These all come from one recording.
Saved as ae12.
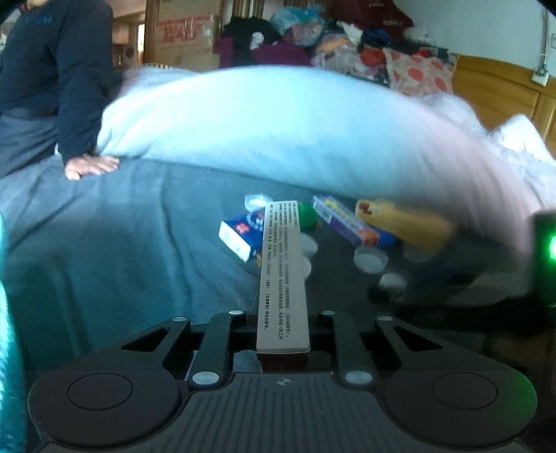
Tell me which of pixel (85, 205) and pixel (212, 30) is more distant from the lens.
pixel (212, 30)

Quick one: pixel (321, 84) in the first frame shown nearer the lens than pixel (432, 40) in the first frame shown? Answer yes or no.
yes

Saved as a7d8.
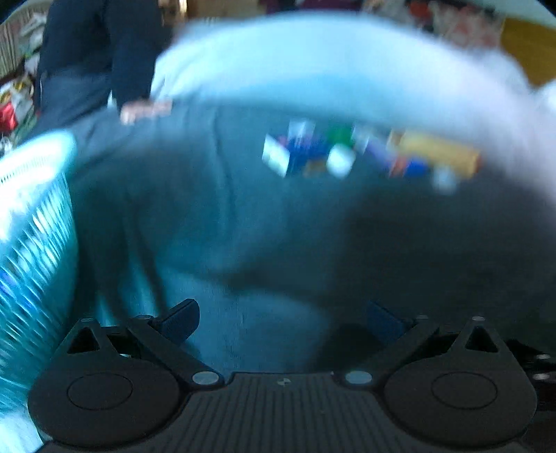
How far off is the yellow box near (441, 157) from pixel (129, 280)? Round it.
0.38 meters

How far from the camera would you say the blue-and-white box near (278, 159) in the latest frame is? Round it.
0.29 meters

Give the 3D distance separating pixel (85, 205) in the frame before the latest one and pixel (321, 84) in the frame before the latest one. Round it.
0.44 meters

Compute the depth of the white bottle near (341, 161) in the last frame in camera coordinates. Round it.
0.29 meters

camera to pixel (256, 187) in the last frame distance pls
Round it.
0.27 meters

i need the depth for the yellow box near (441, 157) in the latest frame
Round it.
0.28 meters

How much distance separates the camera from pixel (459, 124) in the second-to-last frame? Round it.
0.43 meters

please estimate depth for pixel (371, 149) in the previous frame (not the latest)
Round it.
0.38 meters

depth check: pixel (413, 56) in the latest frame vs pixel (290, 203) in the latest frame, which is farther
pixel (413, 56) in the latest frame

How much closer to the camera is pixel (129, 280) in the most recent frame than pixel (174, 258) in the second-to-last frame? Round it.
0.07 meters

